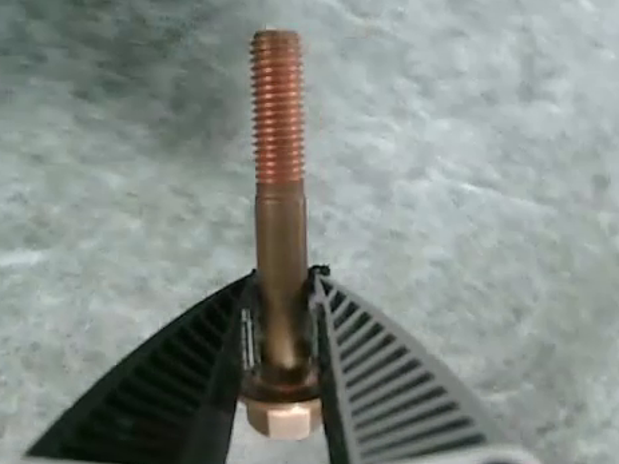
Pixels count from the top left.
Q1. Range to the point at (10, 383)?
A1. about 15.4 cm

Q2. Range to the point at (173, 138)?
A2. about 15.5 cm

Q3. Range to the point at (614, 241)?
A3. about 20.5 cm

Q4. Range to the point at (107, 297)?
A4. about 15.7 cm

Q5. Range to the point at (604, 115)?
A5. about 19.5 cm

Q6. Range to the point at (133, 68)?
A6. about 15.0 cm

